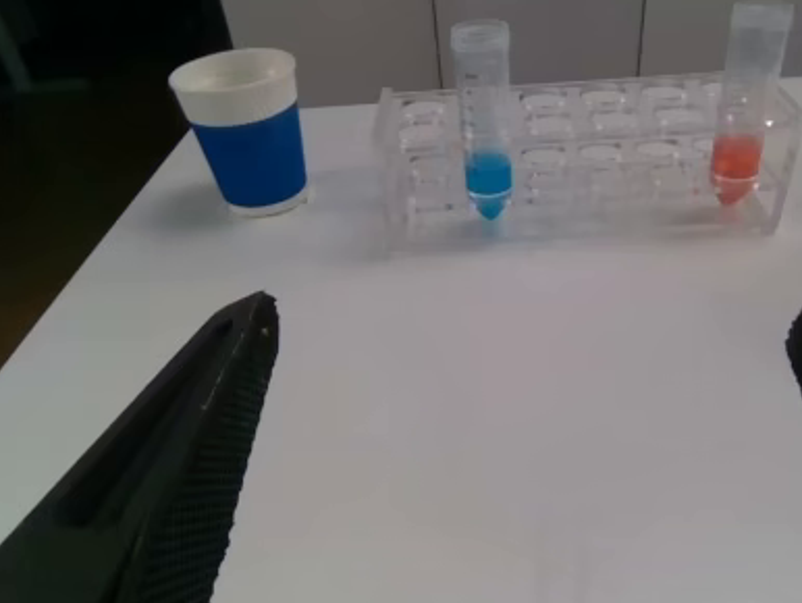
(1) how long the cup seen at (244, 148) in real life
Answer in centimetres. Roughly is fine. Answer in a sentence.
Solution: At full length, the cup seen at (244, 148) measures close to 11 centimetres.
